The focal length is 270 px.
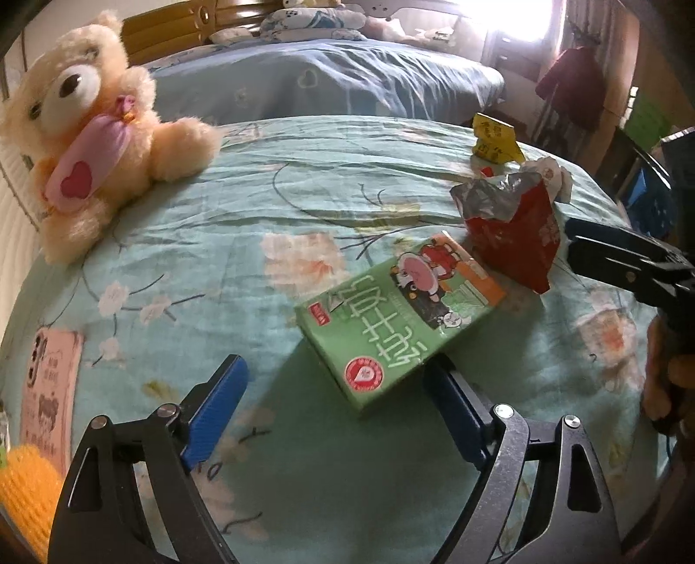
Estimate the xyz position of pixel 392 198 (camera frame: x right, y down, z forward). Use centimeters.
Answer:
(4.2, -6.4, 19.0)

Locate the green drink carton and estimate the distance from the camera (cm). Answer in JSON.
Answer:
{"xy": [391, 321], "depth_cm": 10.1}

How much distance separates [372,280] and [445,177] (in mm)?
164

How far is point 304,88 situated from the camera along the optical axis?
325 mm

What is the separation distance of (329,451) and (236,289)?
96 mm

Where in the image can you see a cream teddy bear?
(91, 130)

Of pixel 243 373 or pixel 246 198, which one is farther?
pixel 246 198

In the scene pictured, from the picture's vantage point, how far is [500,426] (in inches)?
2.51

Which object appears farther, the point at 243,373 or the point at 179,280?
the point at 179,280

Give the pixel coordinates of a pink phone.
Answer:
(52,391)

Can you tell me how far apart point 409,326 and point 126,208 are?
25.3cm

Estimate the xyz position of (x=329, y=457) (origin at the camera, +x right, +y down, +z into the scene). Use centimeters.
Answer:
(-0.3, 7.2, 9.6)

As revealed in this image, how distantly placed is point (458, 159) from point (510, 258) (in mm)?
155

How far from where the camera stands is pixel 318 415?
107mm

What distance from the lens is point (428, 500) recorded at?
0.083 m

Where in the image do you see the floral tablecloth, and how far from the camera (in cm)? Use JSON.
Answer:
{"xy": [304, 204], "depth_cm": 18.3}

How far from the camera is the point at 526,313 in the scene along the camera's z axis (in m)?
0.137

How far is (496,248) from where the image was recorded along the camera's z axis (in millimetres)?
140

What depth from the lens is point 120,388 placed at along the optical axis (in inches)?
4.05

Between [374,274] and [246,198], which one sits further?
[246,198]

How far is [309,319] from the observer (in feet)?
0.335
